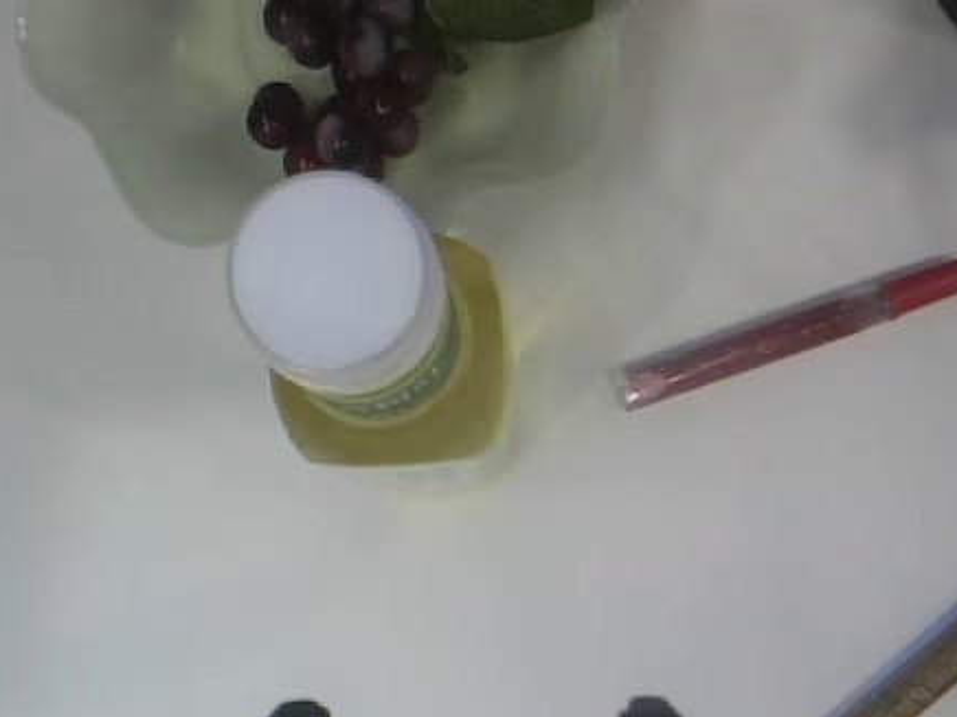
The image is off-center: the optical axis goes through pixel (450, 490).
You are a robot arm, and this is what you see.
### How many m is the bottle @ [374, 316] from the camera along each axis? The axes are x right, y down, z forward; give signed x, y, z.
-0.014, -0.032, 0.199

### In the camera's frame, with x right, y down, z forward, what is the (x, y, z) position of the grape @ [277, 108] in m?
-0.061, -0.135, 0.383

